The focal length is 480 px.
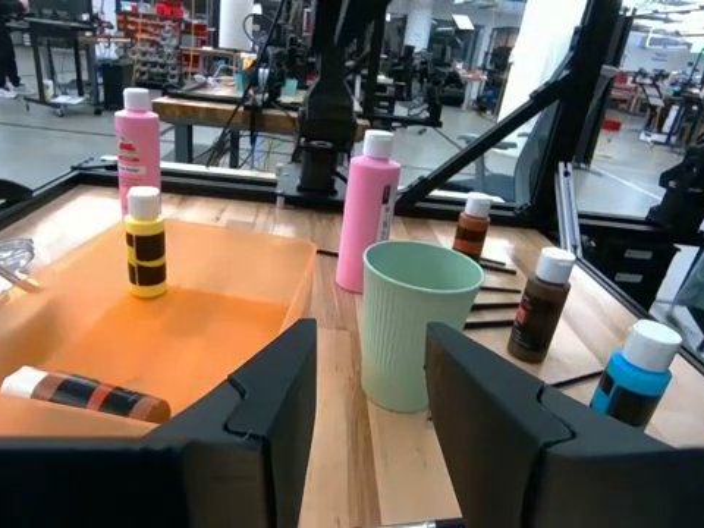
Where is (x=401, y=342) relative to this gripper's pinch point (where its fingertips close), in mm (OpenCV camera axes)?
(29, 34, 220)

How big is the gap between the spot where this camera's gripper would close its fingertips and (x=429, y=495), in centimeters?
24.5

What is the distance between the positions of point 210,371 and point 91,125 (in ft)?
13.83

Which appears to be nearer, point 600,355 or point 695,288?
point 600,355

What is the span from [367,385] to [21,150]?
3.49 m

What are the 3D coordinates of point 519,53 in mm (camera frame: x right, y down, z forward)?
(1360, -1709, 3919)

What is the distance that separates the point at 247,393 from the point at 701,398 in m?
0.53

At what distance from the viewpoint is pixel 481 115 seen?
4.34 m

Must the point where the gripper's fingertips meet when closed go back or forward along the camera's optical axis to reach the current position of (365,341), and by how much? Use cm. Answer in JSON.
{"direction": "forward", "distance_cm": 25.8}

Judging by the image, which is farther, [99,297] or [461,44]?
[461,44]

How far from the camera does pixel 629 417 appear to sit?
0.33 m

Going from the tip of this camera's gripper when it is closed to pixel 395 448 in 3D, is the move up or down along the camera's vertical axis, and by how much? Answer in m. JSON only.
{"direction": "down", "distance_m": 0.114}

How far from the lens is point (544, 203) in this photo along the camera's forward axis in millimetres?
887

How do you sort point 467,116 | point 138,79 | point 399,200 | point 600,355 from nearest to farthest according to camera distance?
point 600,355 → point 399,200 → point 138,79 → point 467,116

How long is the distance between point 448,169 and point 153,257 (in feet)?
1.93

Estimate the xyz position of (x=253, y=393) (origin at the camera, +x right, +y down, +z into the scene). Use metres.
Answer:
(-0.015, 0.019, 0.070)

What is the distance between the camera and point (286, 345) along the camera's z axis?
0.09 m

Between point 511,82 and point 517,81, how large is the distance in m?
0.05

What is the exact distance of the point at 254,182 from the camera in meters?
0.90

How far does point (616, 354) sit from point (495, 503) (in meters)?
0.31

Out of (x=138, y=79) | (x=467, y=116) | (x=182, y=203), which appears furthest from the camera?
(x=467, y=116)

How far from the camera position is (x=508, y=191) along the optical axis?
101.1 centimetres

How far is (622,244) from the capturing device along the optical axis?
91.4 centimetres

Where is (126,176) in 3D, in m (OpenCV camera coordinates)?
(-0.283, -0.109, 0.583)

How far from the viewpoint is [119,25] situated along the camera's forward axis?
3737 mm

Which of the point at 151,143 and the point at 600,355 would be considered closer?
the point at 600,355

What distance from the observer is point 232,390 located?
72mm
